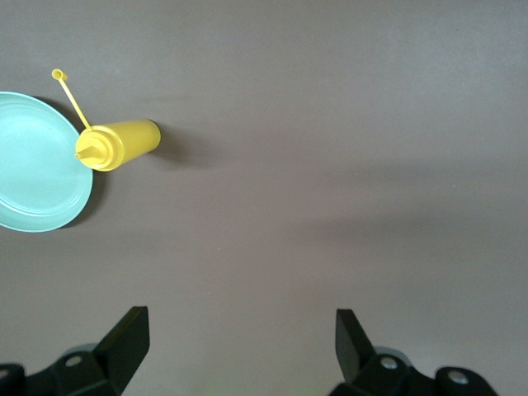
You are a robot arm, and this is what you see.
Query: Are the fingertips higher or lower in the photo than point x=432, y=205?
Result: lower
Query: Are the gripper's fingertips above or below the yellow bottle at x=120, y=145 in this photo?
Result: below
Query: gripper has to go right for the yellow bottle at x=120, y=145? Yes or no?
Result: no
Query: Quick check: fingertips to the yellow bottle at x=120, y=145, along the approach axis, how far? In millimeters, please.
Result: approximately 184 millimeters
